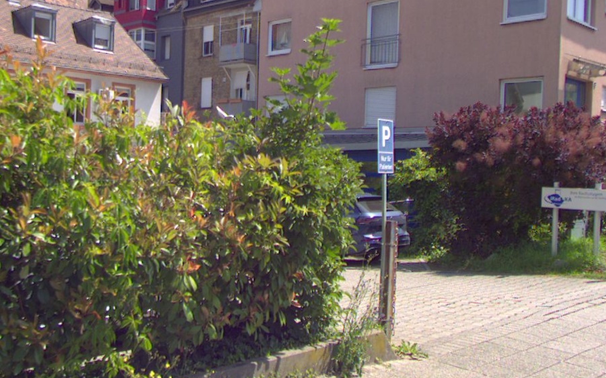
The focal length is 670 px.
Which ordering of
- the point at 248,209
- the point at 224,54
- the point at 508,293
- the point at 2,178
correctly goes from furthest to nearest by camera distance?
the point at 224,54
the point at 508,293
the point at 248,209
the point at 2,178

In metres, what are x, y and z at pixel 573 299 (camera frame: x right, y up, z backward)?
(2.94, -1.18, -8.11)

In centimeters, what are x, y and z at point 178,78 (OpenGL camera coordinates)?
(-873, 743, -4596)

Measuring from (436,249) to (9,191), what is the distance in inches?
511

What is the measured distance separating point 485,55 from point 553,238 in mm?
9887

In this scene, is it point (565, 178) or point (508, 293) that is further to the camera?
point (565, 178)

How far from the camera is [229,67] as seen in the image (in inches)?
1699

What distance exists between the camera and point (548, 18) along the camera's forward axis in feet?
63.4

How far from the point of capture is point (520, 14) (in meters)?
19.9

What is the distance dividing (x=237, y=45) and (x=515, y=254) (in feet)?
105

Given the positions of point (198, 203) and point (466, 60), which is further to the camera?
point (466, 60)

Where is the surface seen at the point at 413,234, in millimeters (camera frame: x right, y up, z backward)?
(2425, -990, -15882)

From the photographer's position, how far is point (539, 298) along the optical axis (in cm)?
816

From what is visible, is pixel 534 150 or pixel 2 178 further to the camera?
pixel 534 150

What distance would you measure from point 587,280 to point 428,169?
5940 millimetres

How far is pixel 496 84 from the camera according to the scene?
66.4 ft

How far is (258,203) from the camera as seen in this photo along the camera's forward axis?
3710 millimetres

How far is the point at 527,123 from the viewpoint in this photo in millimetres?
11828

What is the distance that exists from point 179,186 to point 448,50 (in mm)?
18892

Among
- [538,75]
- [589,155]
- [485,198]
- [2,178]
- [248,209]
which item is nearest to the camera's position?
[2,178]

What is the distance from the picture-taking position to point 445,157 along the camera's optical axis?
13611 millimetres

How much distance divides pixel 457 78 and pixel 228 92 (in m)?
24.3

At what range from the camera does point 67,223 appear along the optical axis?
2.73m
